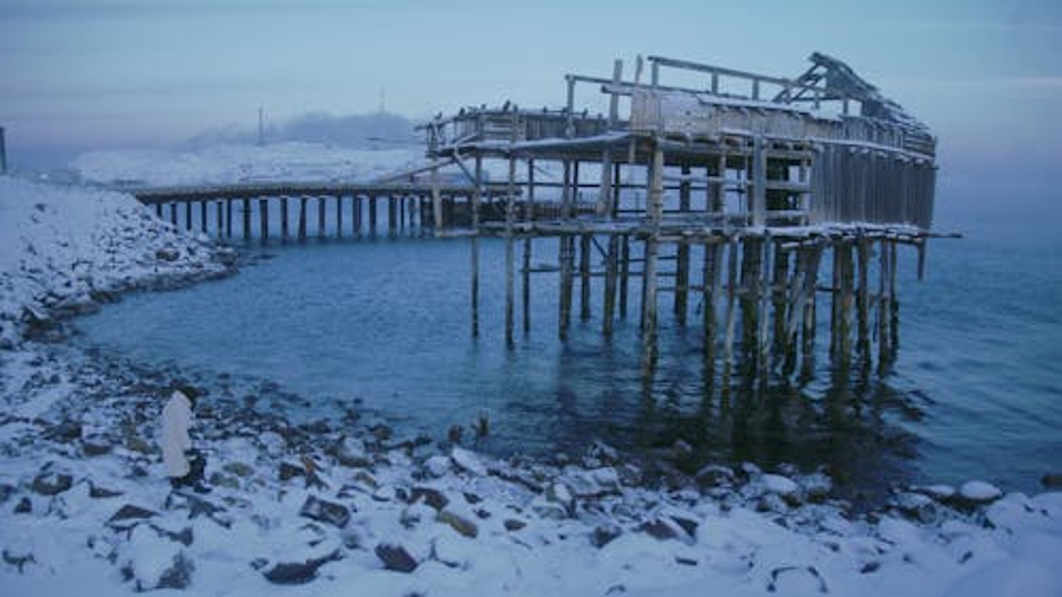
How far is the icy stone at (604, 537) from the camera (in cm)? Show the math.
Endpoints: (593, 544), (620, 527)
True size ≈ 37.8 cm
Size in the image = √((620 − 593)² + (544 − 527)²) = 32 px
Focal length ≈ 830 px
Depth = focal length × true size / size in the image = 830 × 37.8 / 32 = 980.4 cm
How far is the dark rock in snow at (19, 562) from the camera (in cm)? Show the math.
Endpoints: (0, 558), (35, 563)
True size ≈ 32.6 cm
Size in the image = √((35 − 0)² + (563 − 558)²) = 35 px
Depth = focal length × true size / size in the image = 830 × 32.6 / 35 = 773.1 cm
